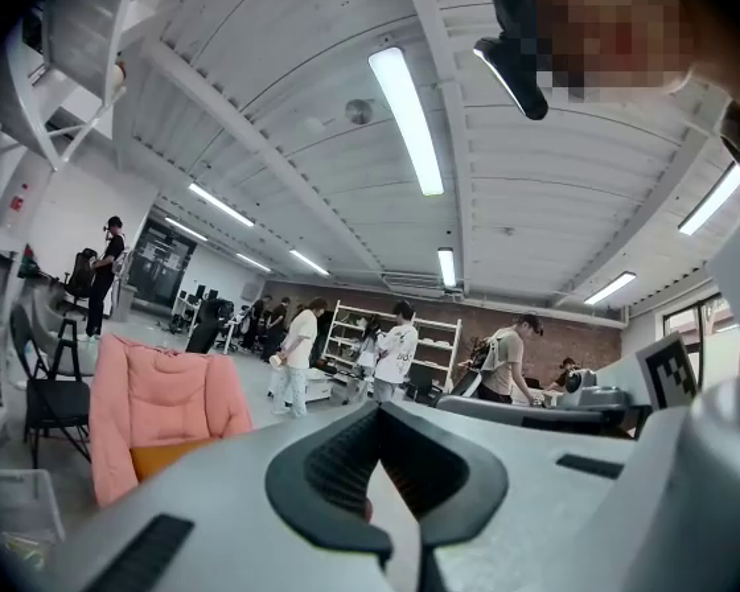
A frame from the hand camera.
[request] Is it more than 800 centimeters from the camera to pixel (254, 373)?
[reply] No.
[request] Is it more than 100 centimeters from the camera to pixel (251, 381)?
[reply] Yes.
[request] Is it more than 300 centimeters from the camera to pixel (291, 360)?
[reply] No.
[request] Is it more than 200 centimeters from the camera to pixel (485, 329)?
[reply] Yes.
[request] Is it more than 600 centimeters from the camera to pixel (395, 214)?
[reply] No.
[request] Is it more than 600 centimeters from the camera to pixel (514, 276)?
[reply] No.
